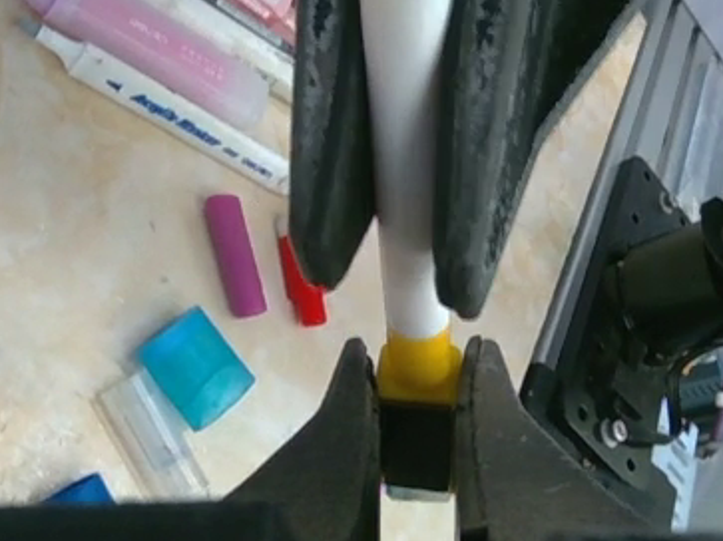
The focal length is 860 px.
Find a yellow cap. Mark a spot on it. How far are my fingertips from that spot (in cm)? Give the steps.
Where the fingertips would meet: pixel (428, 358), depth ≈ 14.9 cm
Yellow cap: pixel (417, 360), depth ≈ 12.2 cm
Ahead = object depth - fingertip depth = 12.2 - 14.9 = -2.7 cm
Right of the fingertips ≈ -0.2 cm
Down from the fingertips ≈ -0.3 cm
Total distance = √(ahead² + right² + down²) = √((-2.7)² + (-0.2)² + (-0.3)²) = 2.7 cm
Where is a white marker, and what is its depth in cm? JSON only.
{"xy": [100, 72], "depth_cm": 27.3}
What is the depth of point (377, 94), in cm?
9.4
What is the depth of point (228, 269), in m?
0.289
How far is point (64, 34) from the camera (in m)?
0.272
